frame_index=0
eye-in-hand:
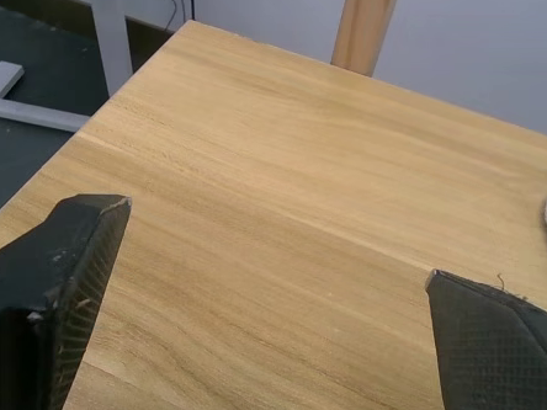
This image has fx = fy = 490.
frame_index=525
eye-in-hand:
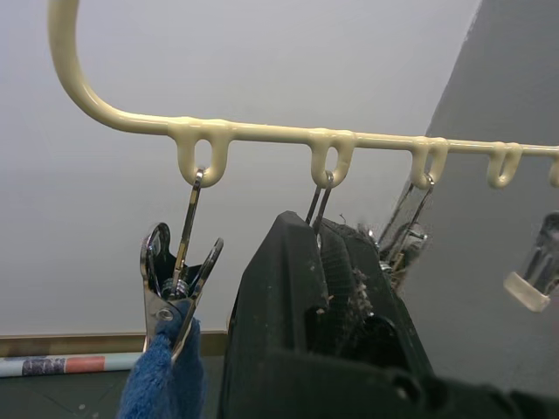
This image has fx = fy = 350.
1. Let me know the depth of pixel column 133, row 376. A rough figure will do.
The camera sees pixel column 133, row 376 at a depth of 9 centimetres.
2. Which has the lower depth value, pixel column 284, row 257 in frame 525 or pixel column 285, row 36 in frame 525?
Comparing how far pixel column 284, row 257 in frame 525 and pixel column 285, row 36 in frame 525 are from the camera, the nearer is pixel column 284, row 257 in frame 525.
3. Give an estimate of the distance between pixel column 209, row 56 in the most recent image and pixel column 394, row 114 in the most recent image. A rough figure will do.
A string stretched from pixel column 209, row 56 in the most recent image to pixel column 394, row 114 in the most recent image would measure 41 centimetres.
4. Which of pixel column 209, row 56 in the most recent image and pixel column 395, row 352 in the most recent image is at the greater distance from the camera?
Between pixel column 209, row 56 in the most recent image and pixel column 395, row 352 in the most recent image, the greater distance from the camera belongs to pixel column 209, row 56 in the most recent image.
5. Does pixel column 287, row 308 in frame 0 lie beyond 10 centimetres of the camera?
Yes.
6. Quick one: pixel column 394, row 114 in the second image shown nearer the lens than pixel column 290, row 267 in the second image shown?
No.
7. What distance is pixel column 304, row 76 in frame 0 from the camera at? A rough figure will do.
In camera coordinates, pixel column 304, row 76 in frame 0 has a depth of 28 centimetres.
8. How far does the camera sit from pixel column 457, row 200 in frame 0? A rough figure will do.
The estimated depth of pixel column 457, row 200 in frame 0 from the camera is 22 centimetres.
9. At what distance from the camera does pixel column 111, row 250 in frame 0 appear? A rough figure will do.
In camera coordinates, pixel column 111, row 250 in frame 0 has a depth of 9 centimetres.
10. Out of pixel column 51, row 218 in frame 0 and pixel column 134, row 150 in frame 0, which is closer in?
In the depth comparison of pixel column 51, row 218 in frame 0 and pixel column 134, row 150 in frame 0, the closer one is pixel column 51, row 218 in frame 0.
